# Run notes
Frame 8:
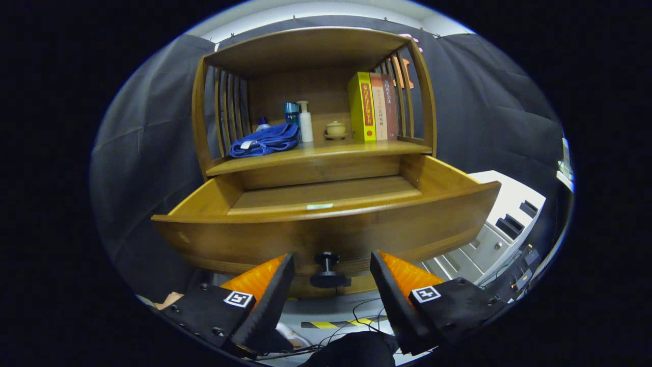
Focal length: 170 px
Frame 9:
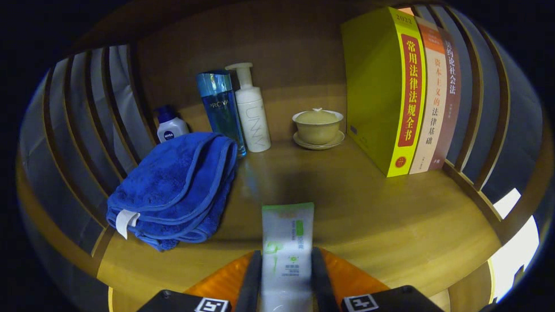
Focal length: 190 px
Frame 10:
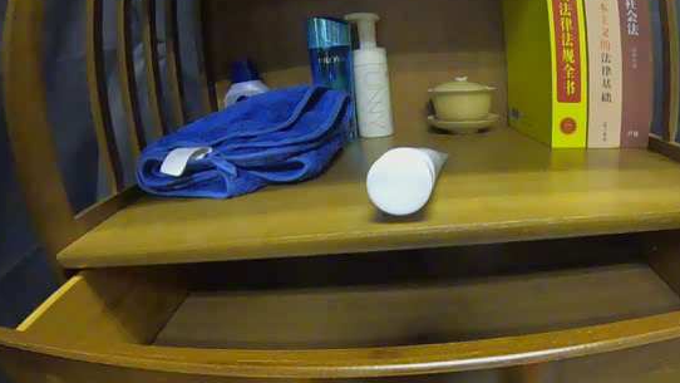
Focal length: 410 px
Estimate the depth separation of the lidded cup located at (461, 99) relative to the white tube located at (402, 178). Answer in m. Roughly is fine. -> Estimated 0.22 m.
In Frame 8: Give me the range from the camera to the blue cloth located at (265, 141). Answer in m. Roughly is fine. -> Estimated at 0.40 m.
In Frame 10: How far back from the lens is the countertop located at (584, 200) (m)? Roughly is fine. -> Roughly 0.22 m from the viewpoint.
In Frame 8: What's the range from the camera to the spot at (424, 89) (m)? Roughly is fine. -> I'd estimate 0.28 m.
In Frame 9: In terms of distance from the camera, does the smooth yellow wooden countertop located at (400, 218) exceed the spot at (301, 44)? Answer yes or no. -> no
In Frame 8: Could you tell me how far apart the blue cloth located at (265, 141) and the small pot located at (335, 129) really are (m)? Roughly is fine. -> I'd say 0.26 m.
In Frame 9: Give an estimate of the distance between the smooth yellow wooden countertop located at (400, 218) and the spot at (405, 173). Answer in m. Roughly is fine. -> It's about 0.09 m.
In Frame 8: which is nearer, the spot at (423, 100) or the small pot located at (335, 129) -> Looks like the spot at (423, 100).
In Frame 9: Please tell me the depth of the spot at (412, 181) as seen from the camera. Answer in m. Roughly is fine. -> It's 0.20 m away.
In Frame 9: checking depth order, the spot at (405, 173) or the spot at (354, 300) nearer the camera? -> The spot at (354, 300), I think.
